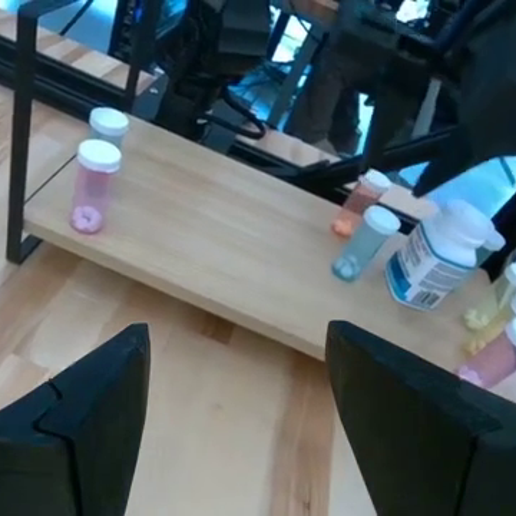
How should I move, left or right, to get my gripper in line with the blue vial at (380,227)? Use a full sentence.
To bring the tool in line with the blue vial at (380,227), nudge it right.
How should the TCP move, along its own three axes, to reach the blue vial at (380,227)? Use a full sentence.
Using the gripper's own axes, the move from the fingertips to the blue vial at (380,227) is 12.6 cm to the right, 3.7 cm down and 23.5 cm forward.
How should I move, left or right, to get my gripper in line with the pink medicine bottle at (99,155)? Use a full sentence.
To bring the tool in line with the pink medicine bottle at (99,155), nudge it left.
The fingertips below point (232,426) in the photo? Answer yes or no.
No.
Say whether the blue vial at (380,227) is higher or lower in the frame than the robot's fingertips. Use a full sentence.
The blue vial at (380,227) is higher in the frame.
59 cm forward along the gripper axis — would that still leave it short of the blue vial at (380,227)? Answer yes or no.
No
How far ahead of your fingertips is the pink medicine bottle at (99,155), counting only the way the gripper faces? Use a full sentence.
Moving straight along its axis, the tool tip reaches the level of the pink medicine bottle at (99,155) after 19.6 cm.
